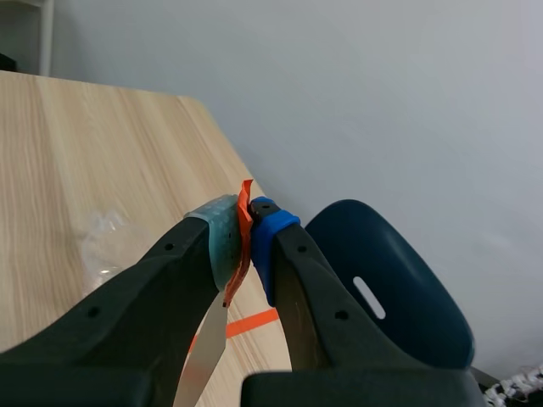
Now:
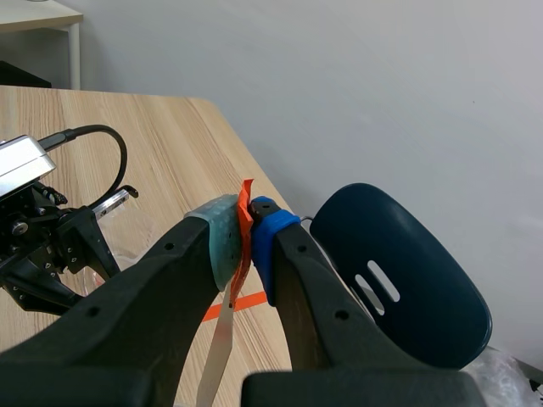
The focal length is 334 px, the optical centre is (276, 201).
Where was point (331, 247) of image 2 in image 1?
hidden
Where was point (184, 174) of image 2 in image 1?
[176, 180]
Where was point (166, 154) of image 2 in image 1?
[157, 158]
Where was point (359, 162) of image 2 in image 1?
[342, 173]
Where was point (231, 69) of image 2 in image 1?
[220, 68]
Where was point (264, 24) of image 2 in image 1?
[259, 27]
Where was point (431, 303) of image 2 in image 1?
[417, 322]
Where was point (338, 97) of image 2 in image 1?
[328, 108]
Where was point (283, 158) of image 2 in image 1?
[266, 163]
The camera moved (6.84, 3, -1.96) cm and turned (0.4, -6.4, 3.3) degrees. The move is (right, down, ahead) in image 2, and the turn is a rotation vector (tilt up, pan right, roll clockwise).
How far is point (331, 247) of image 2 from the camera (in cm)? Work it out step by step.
Same point in image 1: hidden, so can't triangulate
Estimated depth: about 84.0 cm
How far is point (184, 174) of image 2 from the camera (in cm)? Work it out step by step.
Same point in image 1: (176, 180)
Lens distortion: small
With the camera's turn undone = (176, 180) rotated by (-0.4, 6.4, -3.3) degrees = (215, 187)
Disparity in x = 215 - 184 = 31 px
Pixels from centre = 215 - 276 = -61 px
Depth = (focal length * move right - pixels from centre * move ahead) / disparity = (334 * 6.84 - (-61) * (-1.96)) / 31 = (2284.56 - 119.56) / 31 = 2165 / 31 = 69.8 cm
